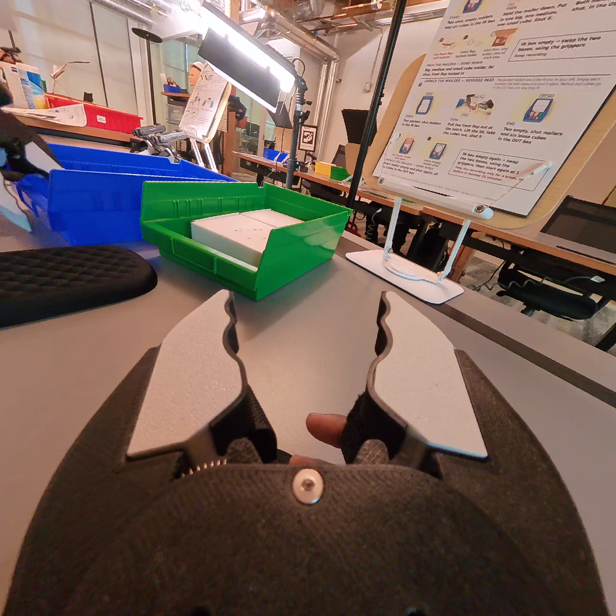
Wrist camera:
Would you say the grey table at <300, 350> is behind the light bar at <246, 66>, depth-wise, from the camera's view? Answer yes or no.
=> No
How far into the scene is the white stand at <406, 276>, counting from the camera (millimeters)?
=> It's 527 millimeters away.
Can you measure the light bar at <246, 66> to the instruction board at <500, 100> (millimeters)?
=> Roughly 678 millimeters.
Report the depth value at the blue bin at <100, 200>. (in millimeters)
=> Looks like 354 millimeters.
